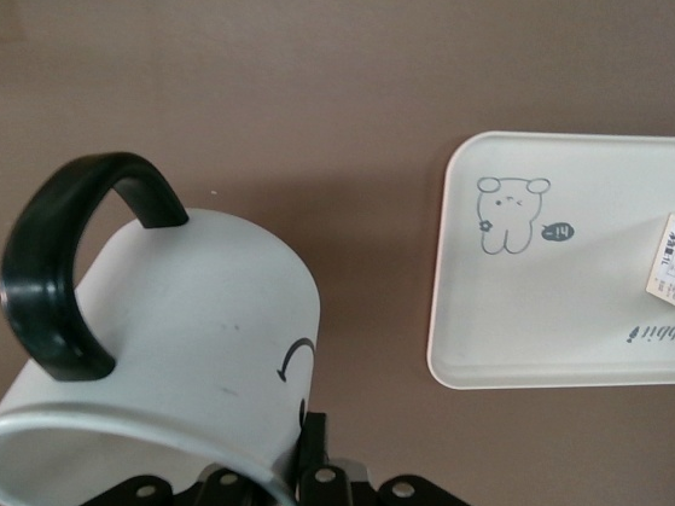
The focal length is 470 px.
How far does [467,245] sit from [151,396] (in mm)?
314

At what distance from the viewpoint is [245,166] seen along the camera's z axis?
346 mm

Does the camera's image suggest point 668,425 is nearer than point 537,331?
No

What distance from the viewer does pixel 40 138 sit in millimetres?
325

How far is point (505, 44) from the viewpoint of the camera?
34.2 cm

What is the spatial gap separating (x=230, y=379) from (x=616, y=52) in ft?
1.231

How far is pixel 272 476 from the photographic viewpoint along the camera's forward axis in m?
0.117

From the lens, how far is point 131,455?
176 mm

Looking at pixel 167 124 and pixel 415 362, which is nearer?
pixel 167 124

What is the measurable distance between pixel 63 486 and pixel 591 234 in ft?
1.303

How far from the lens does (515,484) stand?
0.463 metres

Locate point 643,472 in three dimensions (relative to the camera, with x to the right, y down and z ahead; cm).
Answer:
(31.0, 22.4, 47.6)

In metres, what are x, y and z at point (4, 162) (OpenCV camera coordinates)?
(-0.239, -0.065, 0.327)

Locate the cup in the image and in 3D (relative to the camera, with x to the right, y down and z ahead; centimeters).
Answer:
(175, 331), at (-4.4, 2.1, 12.5)

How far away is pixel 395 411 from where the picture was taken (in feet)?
1.386

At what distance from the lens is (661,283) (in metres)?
0.398

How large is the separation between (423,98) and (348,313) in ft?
0.582

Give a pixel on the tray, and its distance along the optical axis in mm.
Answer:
(562, 295), 405 mm

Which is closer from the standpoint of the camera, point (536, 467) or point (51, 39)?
point (51, 39)
